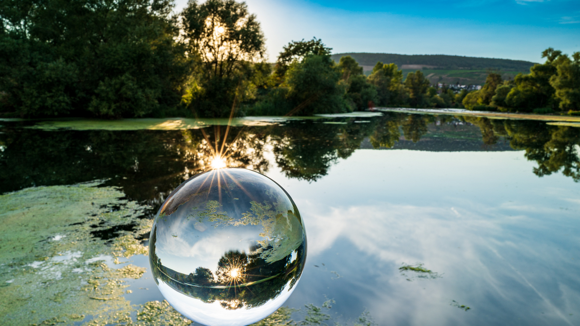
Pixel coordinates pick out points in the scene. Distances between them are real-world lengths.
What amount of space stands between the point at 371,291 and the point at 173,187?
4427 millimetres

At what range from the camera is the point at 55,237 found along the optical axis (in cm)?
400

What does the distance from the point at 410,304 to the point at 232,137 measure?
1252 centimetres

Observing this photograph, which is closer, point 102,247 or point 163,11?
point 102,247

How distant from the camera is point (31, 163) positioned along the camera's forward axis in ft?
26.9

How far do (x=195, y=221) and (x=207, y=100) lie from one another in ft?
84.9

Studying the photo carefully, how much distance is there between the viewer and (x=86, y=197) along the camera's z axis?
5.63 meters

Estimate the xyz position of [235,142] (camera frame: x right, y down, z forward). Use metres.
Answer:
(-2.22, -0.84, 13.04)

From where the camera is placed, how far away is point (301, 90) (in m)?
31.4

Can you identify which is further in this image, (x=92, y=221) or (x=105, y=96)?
(x=105, y=96)

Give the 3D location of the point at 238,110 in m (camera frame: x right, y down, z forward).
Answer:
(-4.34, -4.41, 27.11)

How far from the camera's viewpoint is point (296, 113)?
32.1 m

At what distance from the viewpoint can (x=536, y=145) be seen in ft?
44.3

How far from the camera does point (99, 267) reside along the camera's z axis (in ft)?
10.9

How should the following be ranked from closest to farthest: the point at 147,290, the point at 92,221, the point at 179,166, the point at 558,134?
the point at 147,290, the point at 92,221, the point at 179,166, the point at 558,134

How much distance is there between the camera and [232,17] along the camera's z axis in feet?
81.0

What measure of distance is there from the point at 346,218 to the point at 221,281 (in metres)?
3.34

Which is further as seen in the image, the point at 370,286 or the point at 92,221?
the point at 92,221

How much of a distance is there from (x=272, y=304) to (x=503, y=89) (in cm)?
6764

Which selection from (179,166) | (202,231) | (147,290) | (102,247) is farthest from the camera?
(179,166)

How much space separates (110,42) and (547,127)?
30580mm

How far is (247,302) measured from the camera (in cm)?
186

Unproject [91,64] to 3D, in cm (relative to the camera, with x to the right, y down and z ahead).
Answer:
(-1306, -646, 2102)
